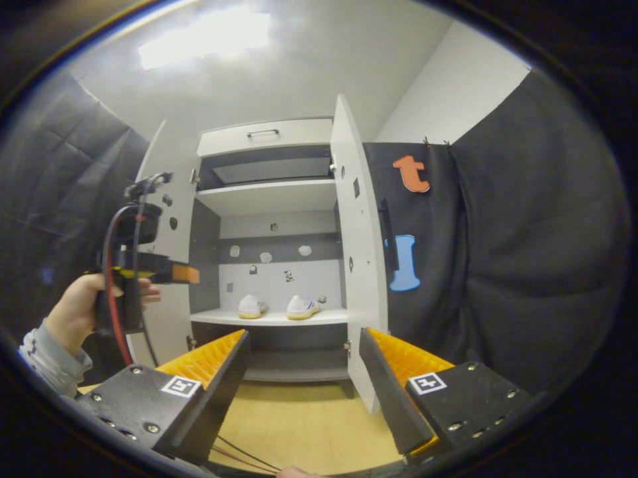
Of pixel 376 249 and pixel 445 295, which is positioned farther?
pixel 445 295

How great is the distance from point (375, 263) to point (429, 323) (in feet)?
3.143

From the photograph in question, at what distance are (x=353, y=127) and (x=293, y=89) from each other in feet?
6.133

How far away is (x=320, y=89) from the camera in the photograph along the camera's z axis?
1.632 metres

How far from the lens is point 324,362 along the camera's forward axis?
54.9 cm

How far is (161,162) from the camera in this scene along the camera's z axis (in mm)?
414

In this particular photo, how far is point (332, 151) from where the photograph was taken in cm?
64.3

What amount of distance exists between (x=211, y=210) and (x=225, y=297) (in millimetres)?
430

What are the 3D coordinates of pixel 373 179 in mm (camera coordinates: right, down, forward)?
(324, -393, 1166)

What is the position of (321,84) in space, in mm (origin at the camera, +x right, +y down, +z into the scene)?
(63, -1722, 1560)

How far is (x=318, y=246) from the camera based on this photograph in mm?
891

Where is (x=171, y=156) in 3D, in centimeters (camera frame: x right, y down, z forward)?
(-42.0, -27.9, 46.2)

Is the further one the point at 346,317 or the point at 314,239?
the point at 314,239

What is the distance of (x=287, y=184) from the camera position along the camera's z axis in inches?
25.96

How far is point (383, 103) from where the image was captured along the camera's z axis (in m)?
1.838

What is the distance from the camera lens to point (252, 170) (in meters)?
0.820

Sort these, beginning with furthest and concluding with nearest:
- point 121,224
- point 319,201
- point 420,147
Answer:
point 420,147, point 319,201, point 121,224

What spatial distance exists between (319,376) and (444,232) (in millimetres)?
1024

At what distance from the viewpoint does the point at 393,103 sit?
5.979 feet

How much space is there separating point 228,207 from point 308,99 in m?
1.797

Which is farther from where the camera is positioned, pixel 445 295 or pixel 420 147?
pixel 420 147

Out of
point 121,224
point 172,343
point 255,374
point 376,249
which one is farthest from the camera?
point 255,374

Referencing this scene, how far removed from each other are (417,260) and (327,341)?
0.660 metres
